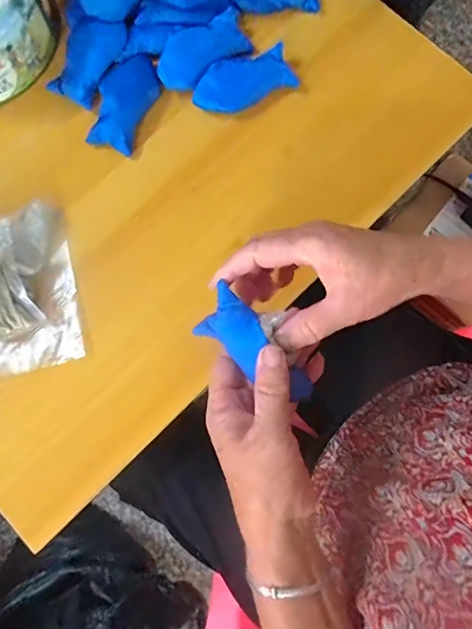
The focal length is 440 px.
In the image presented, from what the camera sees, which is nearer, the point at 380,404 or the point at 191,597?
the point at 380,404

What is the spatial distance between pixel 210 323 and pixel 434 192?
1.698 ft

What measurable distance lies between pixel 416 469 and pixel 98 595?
558mm

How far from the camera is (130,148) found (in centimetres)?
42.7

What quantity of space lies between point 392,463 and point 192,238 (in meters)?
0.289

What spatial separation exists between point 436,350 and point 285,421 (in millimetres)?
318

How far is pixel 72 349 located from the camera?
39.0cm

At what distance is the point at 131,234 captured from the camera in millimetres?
461

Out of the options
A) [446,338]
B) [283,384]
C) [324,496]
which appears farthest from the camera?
[446,338]

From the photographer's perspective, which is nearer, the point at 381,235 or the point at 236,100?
the point at 381,235

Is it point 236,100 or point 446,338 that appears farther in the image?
point 446,338

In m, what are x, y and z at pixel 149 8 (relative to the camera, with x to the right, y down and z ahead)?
(-0.084, -0.299, 0.433)

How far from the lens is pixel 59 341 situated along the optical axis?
1.293 feet

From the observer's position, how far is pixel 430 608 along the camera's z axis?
9.43 inches

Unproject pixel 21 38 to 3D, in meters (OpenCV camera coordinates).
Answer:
(-0.197, -0.254, 0.408)

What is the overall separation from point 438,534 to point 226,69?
0.427m

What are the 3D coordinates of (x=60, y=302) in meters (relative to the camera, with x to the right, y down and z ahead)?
(-0.159, -0.011, 0.402)

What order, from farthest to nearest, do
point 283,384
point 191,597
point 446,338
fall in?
1. point 191,597
2. point 446,338
3. point 283,384

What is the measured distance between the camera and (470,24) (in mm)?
1043

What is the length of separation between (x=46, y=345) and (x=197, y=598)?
46.9 centimetres

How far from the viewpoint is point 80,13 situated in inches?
16.86

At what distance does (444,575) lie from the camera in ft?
0.822

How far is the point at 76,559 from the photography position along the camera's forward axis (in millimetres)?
712
